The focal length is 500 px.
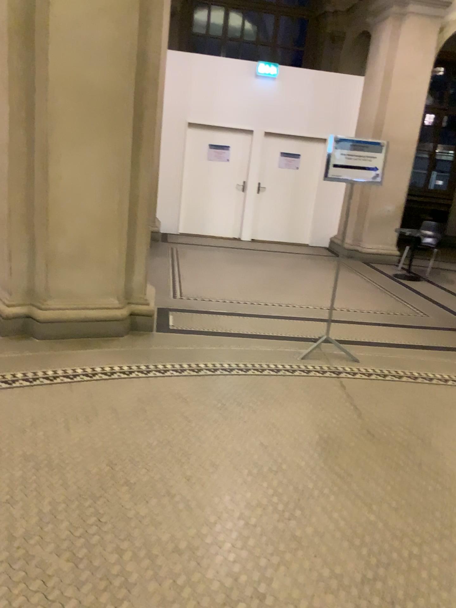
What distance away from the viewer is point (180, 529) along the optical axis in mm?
2082

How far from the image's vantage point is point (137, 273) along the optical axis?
4.31 meters

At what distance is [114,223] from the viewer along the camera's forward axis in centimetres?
396

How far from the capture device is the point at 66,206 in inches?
147

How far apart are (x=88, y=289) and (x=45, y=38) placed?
1811mm

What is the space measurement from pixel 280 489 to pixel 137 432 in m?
0.84

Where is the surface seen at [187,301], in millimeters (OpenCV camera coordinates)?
(-391, 43, 4969)

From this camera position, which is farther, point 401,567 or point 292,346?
point 292,346

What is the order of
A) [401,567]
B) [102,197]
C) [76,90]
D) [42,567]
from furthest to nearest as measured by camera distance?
[102,197] → [76,90] → [401,567] → [42,567]

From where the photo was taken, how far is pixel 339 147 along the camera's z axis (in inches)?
151

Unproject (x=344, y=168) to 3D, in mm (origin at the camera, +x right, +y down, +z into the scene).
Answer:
(899, -986, 3842)

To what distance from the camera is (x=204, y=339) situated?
14.0ft

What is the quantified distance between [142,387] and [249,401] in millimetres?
707

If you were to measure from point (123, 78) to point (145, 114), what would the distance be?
30 centimetres

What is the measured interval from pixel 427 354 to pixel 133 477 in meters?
3.11

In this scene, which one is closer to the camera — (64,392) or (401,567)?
(401,567)

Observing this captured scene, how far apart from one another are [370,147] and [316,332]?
5.67 feet

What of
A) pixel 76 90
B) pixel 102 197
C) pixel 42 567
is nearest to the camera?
pixel 42 567

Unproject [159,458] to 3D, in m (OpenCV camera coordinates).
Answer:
(-0.34, 0.82, 2.54)

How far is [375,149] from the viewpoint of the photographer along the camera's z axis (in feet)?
12.6

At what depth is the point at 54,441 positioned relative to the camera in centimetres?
258

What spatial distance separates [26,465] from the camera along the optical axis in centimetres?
237

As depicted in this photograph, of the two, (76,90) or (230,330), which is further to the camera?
(230,330)
